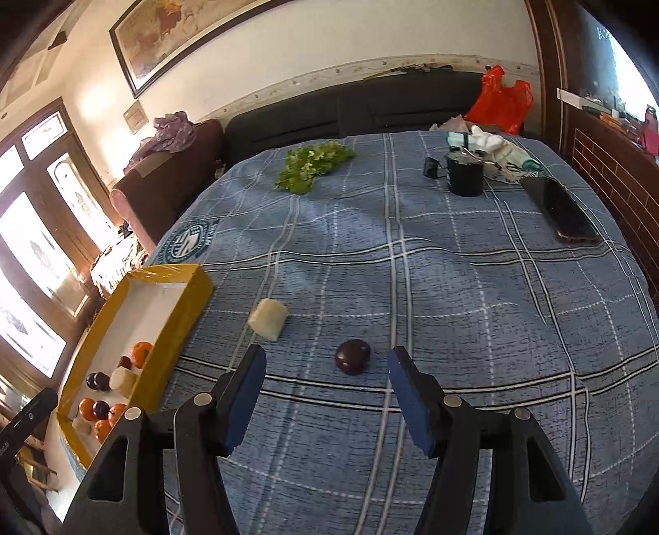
Question: From the camera's view, does putting your hand on the right side of the black cup and pushing move the black cup toward the dark round fruit located at 353,353?
Answer: Yes.

Question: Suppose the black cup was accidentally set down in the dark round fruit located at 353,353's spot. To return it, should it go right or left in this view?
Answer: Right.

Question: Relative to the cloth located at 513,316, is the camera's pointing error a leftward one?
Answer: Yes.

Question: Would the dark round fruit located at 353,353 need a longer hook than the black cup to pull it in to the camera?
Answer: No.

Question: In a depth map where nearer surfaces are rendered brighter, which of the dark round fruit located at 353,353 or the black cup would appear brighter?
Answer: The dark round fruit.

